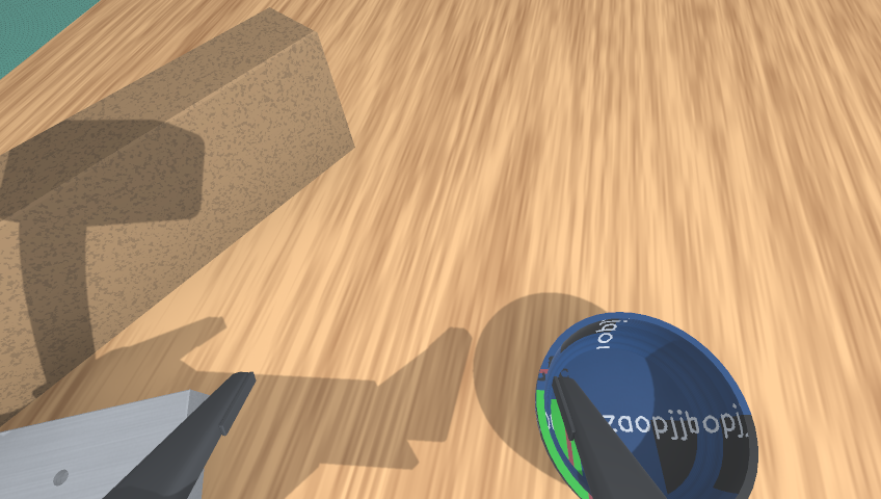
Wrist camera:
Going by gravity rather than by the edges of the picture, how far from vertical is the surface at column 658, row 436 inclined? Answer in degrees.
90
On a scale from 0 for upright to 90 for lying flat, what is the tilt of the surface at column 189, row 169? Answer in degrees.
0
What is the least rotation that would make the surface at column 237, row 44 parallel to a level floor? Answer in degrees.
0
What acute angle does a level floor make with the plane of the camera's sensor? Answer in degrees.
30
